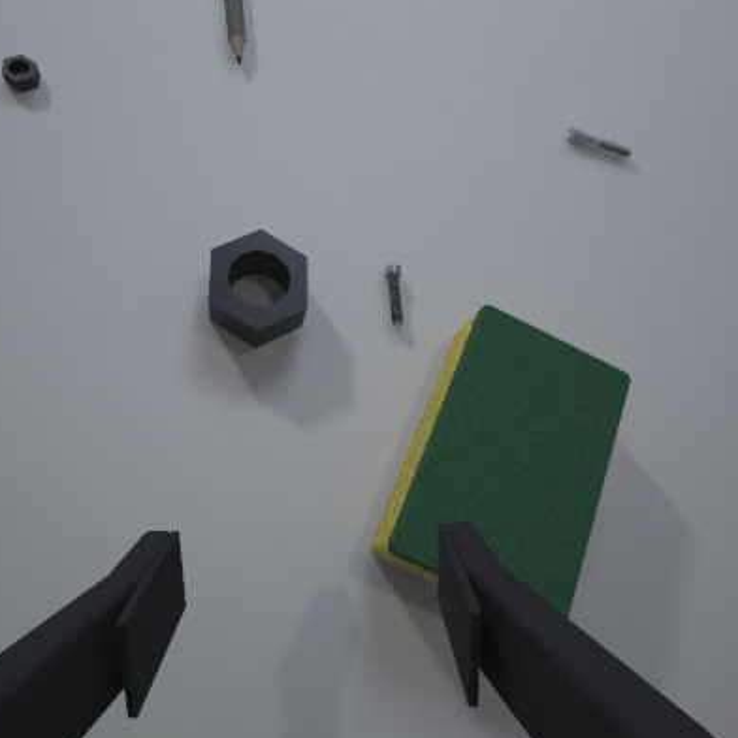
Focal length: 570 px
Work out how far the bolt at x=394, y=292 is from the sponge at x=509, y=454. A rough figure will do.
~9 centimetres
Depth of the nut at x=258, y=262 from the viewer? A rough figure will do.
Looks like 24 centimetres.
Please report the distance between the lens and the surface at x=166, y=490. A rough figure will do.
Roughly 21 centimetres.
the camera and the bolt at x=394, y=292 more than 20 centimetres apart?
Yes.
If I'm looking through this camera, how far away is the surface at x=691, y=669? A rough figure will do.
About 24 centimetres from the camera.
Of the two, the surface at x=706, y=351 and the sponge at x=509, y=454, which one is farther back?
The farther one is the surface at x=706, y=351.
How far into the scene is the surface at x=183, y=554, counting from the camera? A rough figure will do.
It's about 21 centimetres away.
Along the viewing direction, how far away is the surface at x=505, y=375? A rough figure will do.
It's 22 centimetres away.
